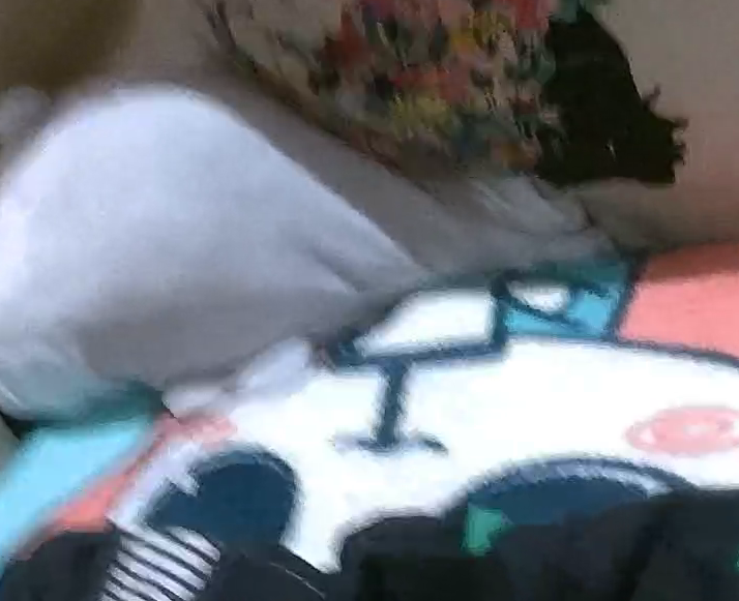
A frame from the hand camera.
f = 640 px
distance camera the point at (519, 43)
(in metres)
It's roughly 0.228 metres from the lens.
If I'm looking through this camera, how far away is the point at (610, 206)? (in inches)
The point at (610, 206) sits about 11.3 inches away.
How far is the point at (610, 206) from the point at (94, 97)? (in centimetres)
That's roughly 29.9 centimetres.
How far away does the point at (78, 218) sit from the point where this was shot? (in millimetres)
Close to 319 millimetres.
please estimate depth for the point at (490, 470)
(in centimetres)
Around 21.5 centimetres.
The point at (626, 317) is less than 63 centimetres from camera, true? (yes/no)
yes
